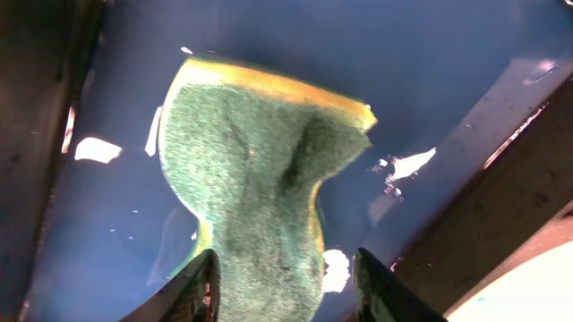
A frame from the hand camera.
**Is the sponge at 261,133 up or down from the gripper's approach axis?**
Up.

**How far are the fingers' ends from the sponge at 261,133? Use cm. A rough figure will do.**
4 centimeters.

